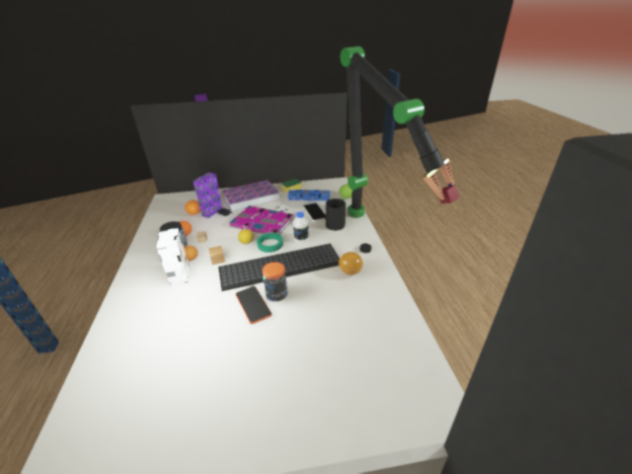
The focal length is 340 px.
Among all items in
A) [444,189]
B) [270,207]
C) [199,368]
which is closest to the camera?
[199,368]

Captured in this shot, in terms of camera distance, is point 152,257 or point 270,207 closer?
point 152,257

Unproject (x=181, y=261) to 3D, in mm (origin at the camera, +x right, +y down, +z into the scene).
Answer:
(-446, 80, 1140)

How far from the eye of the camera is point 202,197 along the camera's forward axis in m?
1.486

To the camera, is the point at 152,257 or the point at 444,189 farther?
the point at 152,257

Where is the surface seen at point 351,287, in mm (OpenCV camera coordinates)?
(118, 171, 1158)

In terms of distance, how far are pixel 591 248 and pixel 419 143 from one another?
2.668ft

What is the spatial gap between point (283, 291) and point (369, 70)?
771 mm

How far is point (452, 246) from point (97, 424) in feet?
7.787

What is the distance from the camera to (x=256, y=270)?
1218 mm

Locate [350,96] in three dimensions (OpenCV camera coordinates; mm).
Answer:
(127, -525, 1286)

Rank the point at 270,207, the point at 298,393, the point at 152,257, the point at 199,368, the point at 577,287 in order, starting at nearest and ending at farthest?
the point at 577,287 → the point at 298,393 → the point at 199,368 → the point at 152,257 → the point at 270,207

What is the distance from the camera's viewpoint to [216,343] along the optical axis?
3.226 feet

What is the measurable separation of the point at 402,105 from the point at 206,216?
0.970m

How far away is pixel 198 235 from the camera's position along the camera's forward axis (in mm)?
1378

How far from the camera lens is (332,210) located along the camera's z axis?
54.69 inches

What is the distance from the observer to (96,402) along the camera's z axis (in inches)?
33.28

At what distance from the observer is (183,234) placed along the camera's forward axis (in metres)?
1.316

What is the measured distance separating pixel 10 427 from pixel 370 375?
1720mm

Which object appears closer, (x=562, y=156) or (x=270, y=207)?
(x=562, y=156)

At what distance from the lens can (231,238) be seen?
1413 millimetres

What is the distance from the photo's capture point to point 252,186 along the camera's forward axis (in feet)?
5.661

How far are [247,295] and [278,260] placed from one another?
19.7 centimetres
